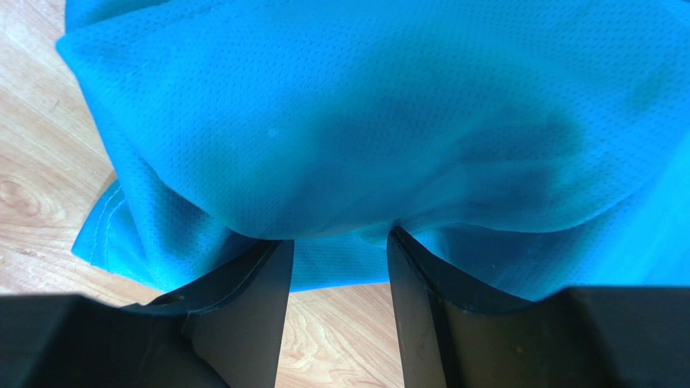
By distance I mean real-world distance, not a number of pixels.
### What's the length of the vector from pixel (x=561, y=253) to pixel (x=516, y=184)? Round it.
Around 3 cm.

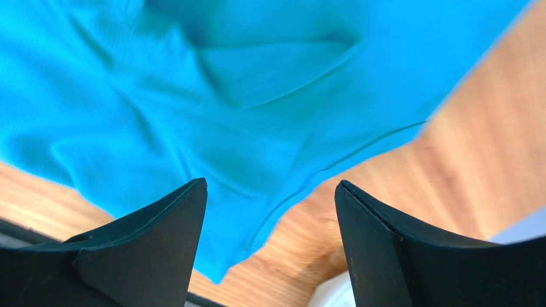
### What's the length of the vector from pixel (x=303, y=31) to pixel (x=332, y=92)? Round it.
Around 5 cm.

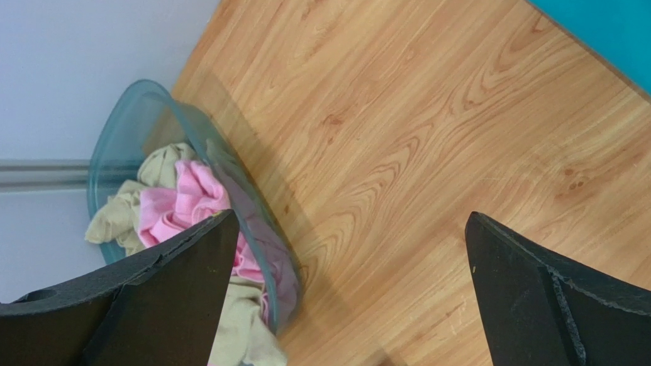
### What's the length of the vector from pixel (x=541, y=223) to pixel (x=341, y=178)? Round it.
Around 19 cm.

